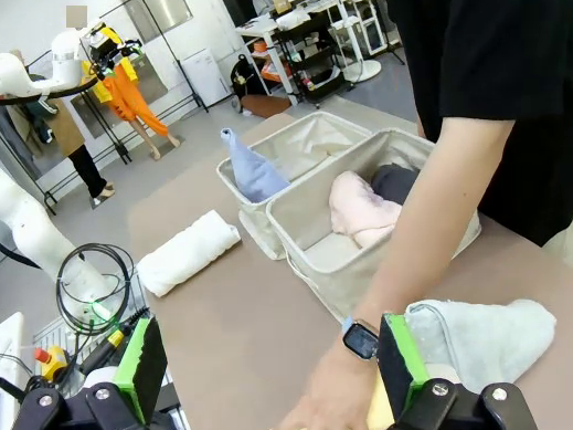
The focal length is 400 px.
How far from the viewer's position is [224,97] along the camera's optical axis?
4477mm

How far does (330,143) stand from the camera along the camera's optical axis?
0.91 meters

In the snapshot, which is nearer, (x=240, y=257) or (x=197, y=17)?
(x=240, y=257)

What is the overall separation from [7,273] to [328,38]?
13.061ft

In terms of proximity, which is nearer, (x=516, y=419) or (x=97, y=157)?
(x=516, y=419)

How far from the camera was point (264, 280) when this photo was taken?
73.4cm

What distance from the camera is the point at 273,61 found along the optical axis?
3.43 m

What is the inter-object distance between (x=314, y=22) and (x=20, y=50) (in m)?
3.11

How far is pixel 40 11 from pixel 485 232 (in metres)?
4.59

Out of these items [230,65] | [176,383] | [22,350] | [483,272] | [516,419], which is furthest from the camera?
[230,65]

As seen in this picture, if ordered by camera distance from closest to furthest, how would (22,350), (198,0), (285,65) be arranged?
(22,350) → (285,65) → (198,0)

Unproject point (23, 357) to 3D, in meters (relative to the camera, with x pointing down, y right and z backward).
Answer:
(0.444, -0.804, -0.994)

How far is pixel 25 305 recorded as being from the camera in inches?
108.66

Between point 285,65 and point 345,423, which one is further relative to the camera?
point 285,65

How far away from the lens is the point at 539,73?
12.35 inches

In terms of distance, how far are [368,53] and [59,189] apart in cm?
368.1

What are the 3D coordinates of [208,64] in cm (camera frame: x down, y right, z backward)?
(-168.8, -87.6, -424.0)

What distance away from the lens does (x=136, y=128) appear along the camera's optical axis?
12.742ft

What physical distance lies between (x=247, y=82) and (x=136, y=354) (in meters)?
4.06

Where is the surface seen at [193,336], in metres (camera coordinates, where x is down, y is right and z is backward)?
(0.220, -0.166, -0.690)

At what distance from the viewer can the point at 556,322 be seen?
44.5 cm

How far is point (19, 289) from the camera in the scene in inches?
118.60

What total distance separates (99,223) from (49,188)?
138.8 centimetres
